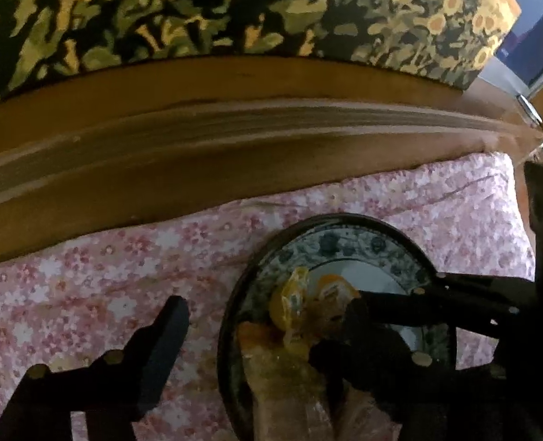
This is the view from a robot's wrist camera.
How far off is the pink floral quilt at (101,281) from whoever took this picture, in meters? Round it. 0.12 m
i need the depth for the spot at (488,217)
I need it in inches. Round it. 11 in
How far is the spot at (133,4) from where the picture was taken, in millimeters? 73 mm
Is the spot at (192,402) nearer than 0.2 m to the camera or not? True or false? true
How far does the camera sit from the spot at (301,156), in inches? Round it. 6 in
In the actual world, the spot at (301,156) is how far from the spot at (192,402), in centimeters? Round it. 14 cm
